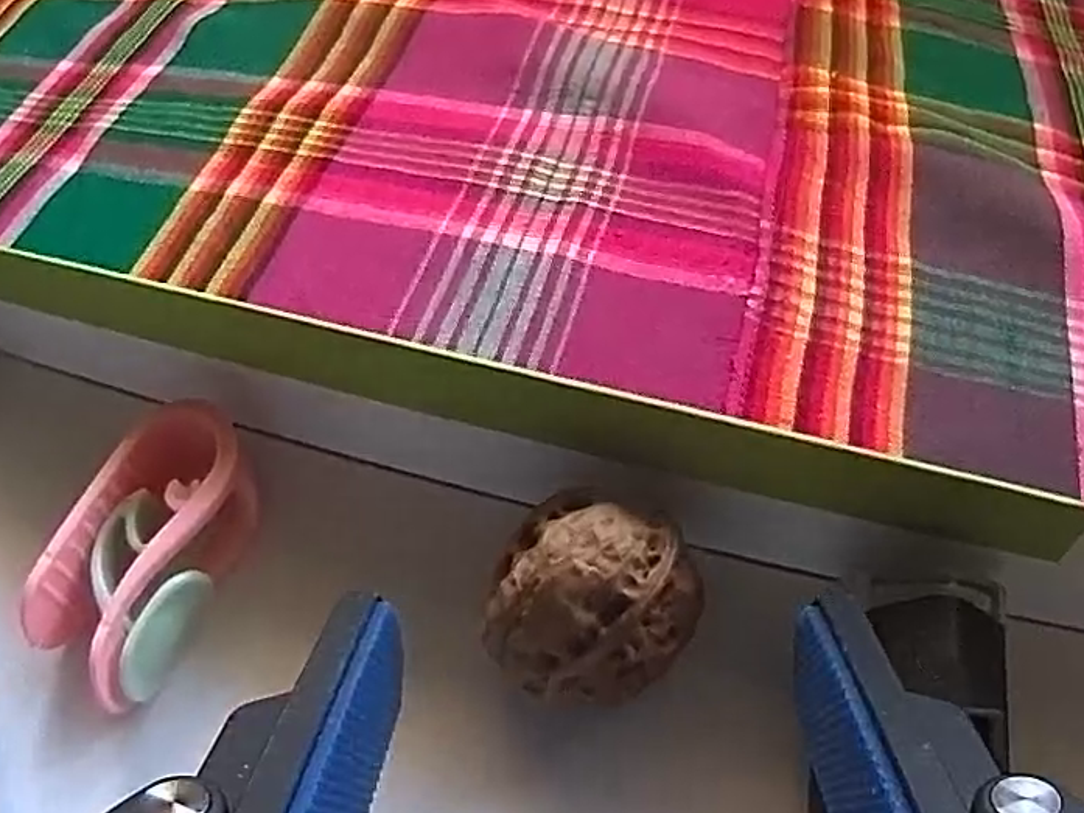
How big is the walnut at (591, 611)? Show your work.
Physical size ≈ 2.7 cm
Endpoints: (562, 700), (626, 508)
Size in pixels = sqrt((626 - 562)^2 + (700 - 508)^2) = 202 px
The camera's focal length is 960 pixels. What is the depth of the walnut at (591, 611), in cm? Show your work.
Distance from the camera = focal length * physical size / size in pixels = 960 * 2.7 / 202 = 12.8 cm
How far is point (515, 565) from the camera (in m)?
0.13
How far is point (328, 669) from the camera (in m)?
0.10
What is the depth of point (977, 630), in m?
0.12
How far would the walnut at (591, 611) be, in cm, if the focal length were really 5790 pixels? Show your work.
Distance from the camera = focal length * physical size / size in pixels = 5790 * 2.7 / 202 = 77.4 cm
